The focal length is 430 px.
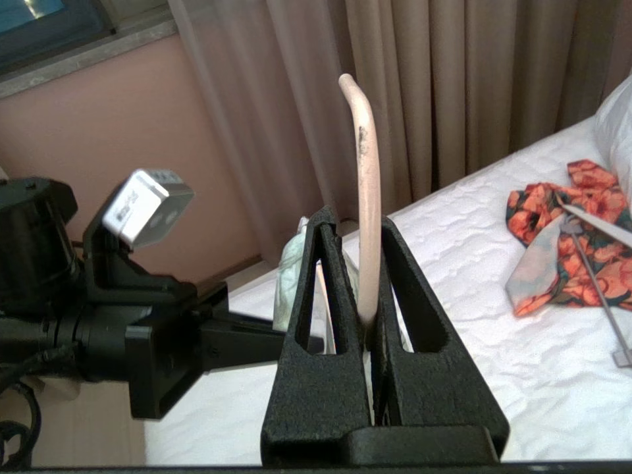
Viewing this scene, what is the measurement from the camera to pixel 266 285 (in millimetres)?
1063

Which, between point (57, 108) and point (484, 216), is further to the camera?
point (57, 108)

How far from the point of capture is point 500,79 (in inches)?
71.57

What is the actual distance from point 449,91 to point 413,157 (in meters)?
0.306

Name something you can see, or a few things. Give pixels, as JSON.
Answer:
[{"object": "stiff hanger", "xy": [365, 197]}]

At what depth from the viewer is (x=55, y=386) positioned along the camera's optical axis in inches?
69.74

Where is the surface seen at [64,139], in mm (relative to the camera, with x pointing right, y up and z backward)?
(-858, 331, -1435)

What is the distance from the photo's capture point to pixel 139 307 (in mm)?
253

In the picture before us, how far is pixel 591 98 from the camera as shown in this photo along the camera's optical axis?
189.4 cm

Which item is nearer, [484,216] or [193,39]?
[484,216]

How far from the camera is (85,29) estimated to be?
4.556 ft

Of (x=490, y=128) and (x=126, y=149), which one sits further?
(x=490, y=128)

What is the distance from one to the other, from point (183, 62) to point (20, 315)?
1419 mm

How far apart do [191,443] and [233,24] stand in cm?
133.7

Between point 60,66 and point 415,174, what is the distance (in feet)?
4.609

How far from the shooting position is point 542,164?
1.179m

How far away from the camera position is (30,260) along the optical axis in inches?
9.95

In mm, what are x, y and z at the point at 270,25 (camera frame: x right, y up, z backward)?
(-166, 780, -1552)
